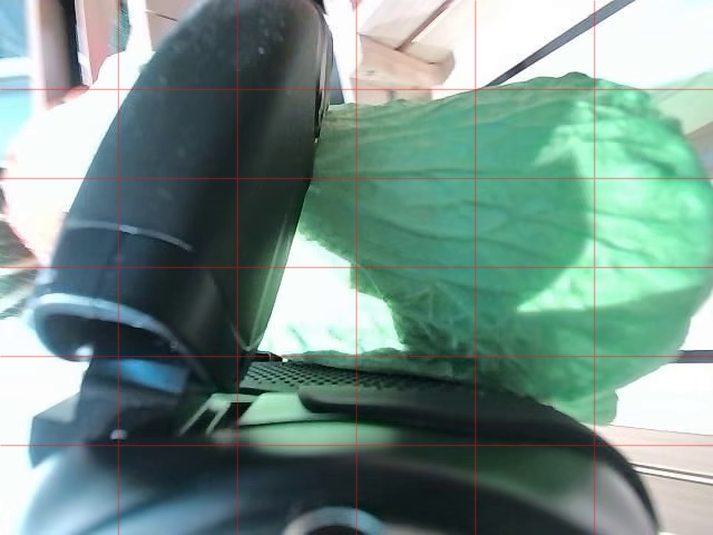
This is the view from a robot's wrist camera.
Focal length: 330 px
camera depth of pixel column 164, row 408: 49 mm.
